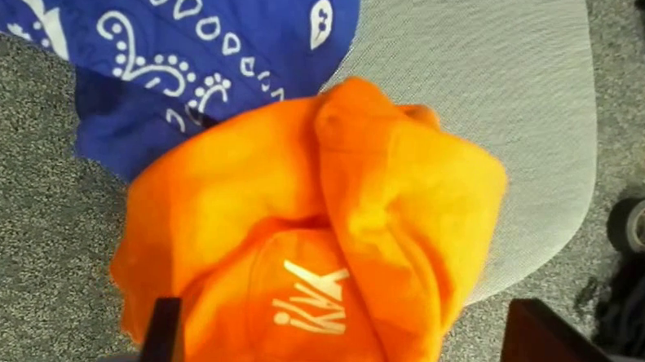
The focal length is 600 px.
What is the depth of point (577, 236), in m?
1.262
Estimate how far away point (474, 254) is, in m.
0.209
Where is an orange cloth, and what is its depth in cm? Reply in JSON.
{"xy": [313, 214], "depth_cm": 22.1}
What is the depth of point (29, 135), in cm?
98.0
